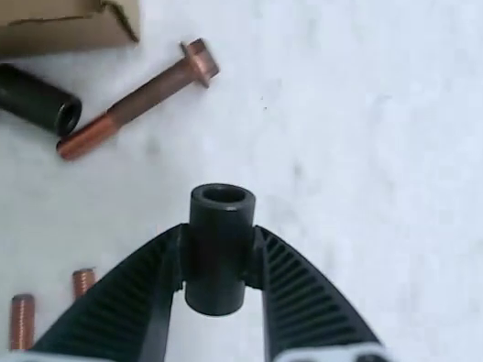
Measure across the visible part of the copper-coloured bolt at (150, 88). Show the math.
Real size ≈ 7.1 cm
Edge pixels: (60, 138), (211, 55)
Size in pixels = √((211 − 60)² + (138 − 55)²) = 172 px
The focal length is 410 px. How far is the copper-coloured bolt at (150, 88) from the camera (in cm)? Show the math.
Depth = focal length × real size / size in pixels = 410 × 7.1 / 172 = 16.9 cm
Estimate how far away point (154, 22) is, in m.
0.18
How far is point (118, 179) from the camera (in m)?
0.18
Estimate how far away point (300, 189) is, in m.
0.17
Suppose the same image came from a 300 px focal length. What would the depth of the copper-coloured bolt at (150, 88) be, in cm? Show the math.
Depth = focal length × real size / size in pixels = 300 × 7.1 / 172 = 12.4 cm
